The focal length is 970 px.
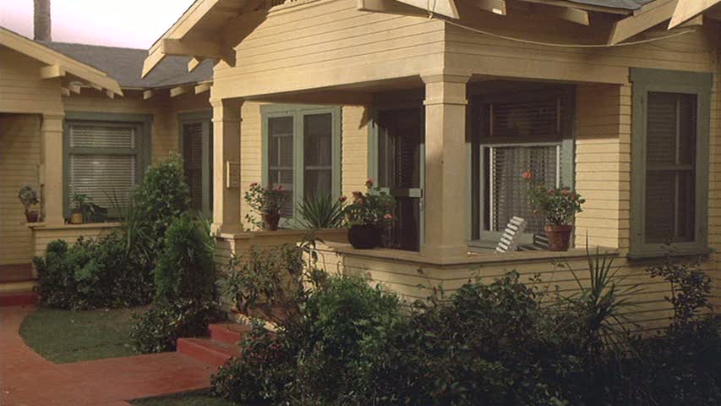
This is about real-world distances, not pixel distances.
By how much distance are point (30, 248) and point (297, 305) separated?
1008 centimetres

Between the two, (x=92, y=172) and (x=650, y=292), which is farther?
(x=92, y=172)

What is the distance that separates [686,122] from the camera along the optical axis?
33.6 feet

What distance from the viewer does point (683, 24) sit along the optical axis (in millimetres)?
8234

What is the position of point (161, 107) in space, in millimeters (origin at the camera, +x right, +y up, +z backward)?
(-3705, 1766, -17953)

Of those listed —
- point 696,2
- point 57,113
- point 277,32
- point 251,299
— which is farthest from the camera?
point 57,113

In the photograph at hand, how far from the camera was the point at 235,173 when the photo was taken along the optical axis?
1202 cm

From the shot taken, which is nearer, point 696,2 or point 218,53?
point 696,2

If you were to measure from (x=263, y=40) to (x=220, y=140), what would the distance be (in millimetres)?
1594

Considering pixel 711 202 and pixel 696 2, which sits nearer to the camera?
pixel 696 2

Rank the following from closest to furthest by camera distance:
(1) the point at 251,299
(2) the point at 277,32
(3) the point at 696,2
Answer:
(3) the point at 696,2, (1) the point at 251,299, (2) the point at 277,32

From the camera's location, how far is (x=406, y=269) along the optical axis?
8961 mm

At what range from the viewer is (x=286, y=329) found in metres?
8.82

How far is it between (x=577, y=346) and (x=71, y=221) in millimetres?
10897

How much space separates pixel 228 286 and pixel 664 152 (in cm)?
473

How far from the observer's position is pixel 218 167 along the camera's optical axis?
1210 centimetres

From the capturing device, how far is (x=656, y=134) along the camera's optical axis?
10031 millimetres

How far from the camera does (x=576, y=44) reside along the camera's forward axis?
9.35 meters

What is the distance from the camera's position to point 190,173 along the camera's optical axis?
1738 centimetres

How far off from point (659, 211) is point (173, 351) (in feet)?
18.4

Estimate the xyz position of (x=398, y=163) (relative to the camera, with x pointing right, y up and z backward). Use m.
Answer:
(0.49, 0.50, -12.34)

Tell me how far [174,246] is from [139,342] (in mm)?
1166

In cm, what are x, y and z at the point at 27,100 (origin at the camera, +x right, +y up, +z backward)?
(-526, 162, -1527)
